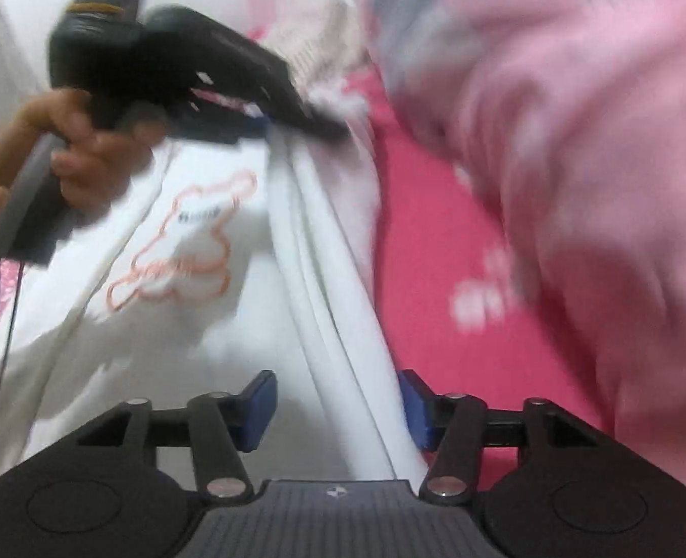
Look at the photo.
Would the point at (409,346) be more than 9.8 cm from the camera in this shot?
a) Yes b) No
a)
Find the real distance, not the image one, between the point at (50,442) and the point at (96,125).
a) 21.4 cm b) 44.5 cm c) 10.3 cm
a)
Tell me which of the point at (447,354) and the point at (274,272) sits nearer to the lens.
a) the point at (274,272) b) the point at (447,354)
b)
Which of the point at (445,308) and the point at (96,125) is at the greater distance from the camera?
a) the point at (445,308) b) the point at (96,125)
a)
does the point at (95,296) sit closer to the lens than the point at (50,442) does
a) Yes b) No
b)
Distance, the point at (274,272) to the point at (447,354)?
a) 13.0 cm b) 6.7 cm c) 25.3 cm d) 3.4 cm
a)
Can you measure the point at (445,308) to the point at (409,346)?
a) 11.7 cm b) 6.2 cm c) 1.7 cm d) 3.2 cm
d)
